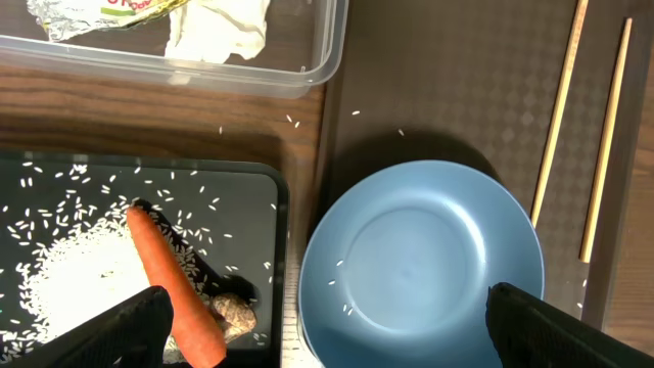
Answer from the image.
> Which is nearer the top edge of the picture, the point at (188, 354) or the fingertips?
The fingertips
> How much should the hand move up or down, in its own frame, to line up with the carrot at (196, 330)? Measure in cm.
13.1 centimeters down
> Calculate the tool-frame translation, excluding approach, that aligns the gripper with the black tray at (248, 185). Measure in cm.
6.9 centimeters left / 5.4 centimeters down
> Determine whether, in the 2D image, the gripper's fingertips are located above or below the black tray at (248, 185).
Below
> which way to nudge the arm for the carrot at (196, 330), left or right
Left
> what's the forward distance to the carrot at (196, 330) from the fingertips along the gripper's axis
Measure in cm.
9.9 centimeters
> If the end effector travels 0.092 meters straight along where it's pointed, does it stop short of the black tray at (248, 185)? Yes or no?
Yes
